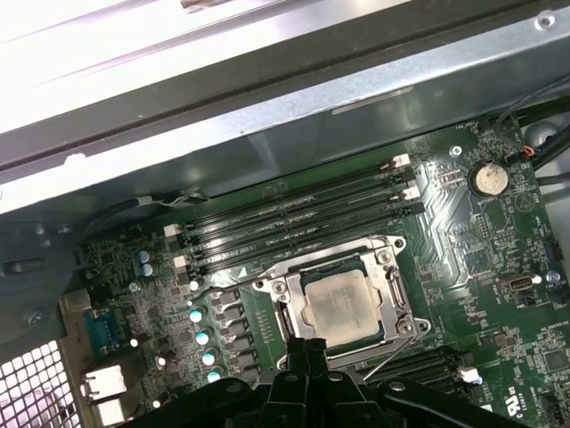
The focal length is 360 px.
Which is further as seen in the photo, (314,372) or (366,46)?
(314,372)

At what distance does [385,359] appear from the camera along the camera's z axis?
226mm

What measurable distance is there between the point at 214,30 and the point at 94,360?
0.794 feet

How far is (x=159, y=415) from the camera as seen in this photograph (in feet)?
0.31

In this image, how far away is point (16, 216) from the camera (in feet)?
0.46

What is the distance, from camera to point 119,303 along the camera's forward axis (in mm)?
237

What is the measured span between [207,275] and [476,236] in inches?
6.93

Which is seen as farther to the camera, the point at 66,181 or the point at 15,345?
the point at 15,345

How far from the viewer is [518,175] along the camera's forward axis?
0.737 ft

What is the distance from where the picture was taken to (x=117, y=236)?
0.776 ft

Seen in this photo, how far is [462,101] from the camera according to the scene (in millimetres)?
168

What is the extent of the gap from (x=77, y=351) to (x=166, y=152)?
0.19 metres

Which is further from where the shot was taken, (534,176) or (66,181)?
(534,176)

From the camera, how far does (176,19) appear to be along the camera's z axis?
26.2cm

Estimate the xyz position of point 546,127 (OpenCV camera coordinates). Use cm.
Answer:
(18.0, -6.1, 23.8)

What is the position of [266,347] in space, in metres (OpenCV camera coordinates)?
(-0.011, 0.085, 0.232)

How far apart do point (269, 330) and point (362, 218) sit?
95 mm
